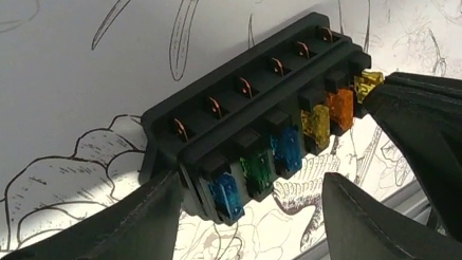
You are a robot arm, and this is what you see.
1. distance from fingertips to the fuse box at (245, 100), in cm?
Approximately 2.9 centimeters
